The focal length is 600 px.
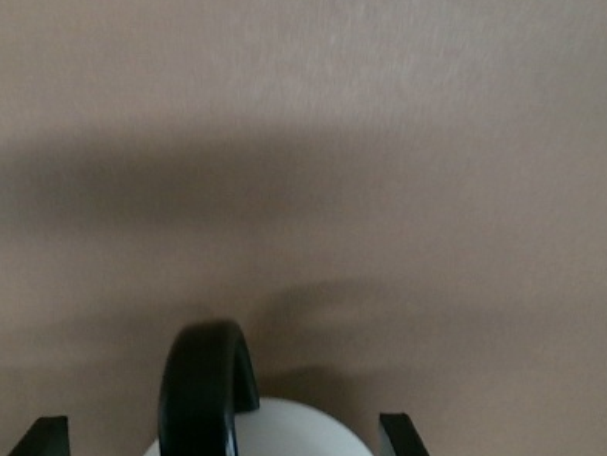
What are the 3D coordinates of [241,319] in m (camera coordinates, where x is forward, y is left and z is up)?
(0.190, 0.020, -0.029)

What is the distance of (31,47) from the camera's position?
17.2 centimetres

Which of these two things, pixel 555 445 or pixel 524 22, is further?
pixel 555 445

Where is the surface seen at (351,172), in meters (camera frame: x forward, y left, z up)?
(0.183, -0.014, 0.017)

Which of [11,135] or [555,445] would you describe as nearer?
[11,135]

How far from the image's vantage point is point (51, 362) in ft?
0.622

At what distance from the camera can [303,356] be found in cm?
19.3

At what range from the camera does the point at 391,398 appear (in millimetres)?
197

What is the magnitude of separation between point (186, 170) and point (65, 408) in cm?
8.9

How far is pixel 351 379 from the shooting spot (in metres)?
0.196

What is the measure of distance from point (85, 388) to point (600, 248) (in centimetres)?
17.0

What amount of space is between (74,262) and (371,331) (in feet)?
0.316

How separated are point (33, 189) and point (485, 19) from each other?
0.145 m

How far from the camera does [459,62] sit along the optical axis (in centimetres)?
17.9

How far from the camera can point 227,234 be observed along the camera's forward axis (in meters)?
0.185

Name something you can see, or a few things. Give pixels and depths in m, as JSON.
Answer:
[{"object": "dark handle", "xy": [206, 453], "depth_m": 0.123}]

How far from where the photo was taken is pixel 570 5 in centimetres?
17.7
